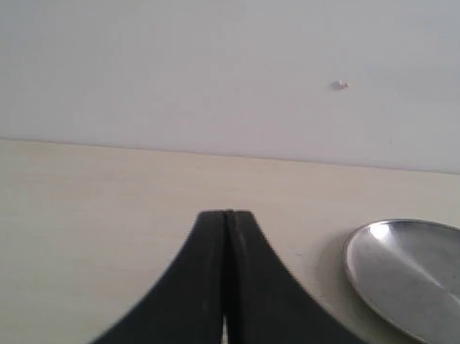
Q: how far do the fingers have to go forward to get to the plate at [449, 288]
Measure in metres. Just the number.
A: 0.276
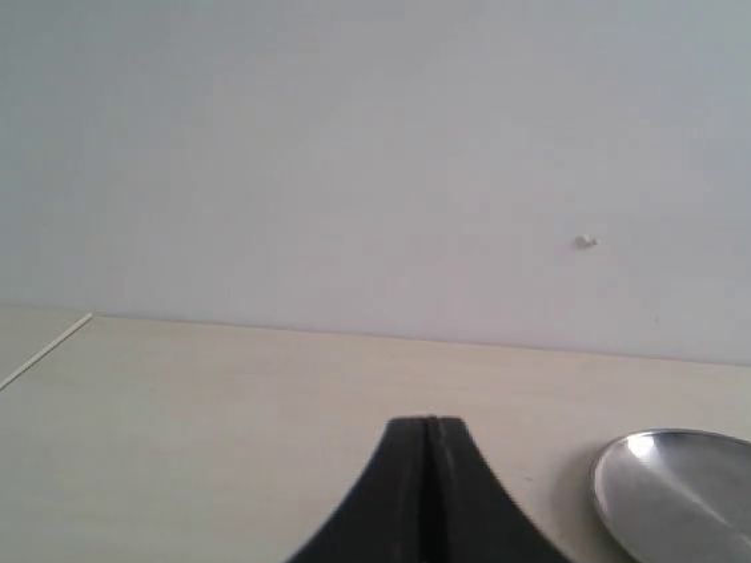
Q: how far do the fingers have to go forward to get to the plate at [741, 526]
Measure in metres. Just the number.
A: 0.275
